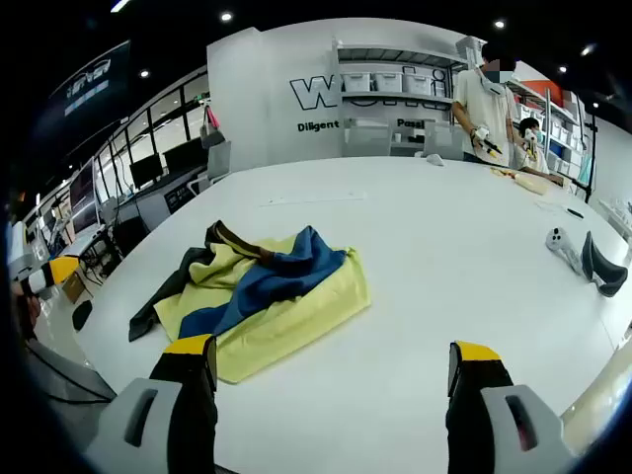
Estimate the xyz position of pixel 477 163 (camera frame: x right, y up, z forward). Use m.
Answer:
(0.893, 0.505, 0.938)

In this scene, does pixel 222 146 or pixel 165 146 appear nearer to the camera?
pixel 222 146

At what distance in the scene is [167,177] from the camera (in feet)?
6.982

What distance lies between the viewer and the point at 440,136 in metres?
1.669

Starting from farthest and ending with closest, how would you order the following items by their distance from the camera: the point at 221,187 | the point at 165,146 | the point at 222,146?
the point at 165,146
the point at 222,146
the point at 221,187

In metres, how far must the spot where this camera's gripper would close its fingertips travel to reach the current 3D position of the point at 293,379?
0.100

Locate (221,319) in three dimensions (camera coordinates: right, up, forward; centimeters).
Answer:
(-13.5, -9.1, 22.9)

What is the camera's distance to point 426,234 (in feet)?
1.194

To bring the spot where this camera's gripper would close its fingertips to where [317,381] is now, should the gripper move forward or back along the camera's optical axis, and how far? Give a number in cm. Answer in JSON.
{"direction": "forward", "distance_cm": 4.4}

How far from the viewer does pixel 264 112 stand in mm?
2198

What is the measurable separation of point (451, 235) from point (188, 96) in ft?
14.233

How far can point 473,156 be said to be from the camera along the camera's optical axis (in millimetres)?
956

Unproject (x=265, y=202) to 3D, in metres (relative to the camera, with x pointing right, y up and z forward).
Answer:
(-0.182, 0.130, 0.577)

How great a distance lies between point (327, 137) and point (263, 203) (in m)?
2.265

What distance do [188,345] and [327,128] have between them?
277.1cm

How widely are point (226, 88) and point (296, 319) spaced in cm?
304.6

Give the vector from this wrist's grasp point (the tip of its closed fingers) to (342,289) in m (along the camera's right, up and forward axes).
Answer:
(0.006, 0.003, 0.130)

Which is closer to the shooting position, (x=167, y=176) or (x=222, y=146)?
(x=222, y=146)

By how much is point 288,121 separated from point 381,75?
4.326 ft

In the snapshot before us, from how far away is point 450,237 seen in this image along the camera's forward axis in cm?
34.7

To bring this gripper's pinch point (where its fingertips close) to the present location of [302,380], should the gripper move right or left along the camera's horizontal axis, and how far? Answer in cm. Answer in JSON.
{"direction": "left", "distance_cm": 3.6}

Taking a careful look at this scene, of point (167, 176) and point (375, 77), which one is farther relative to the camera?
point (167, 176)

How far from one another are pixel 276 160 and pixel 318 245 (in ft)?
8.624

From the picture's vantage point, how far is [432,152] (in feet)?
5.653

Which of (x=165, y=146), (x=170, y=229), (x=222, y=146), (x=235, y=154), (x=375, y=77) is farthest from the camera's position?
(x=165, y=146)

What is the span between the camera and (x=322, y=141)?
245.8cm

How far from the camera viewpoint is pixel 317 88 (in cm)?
205.8
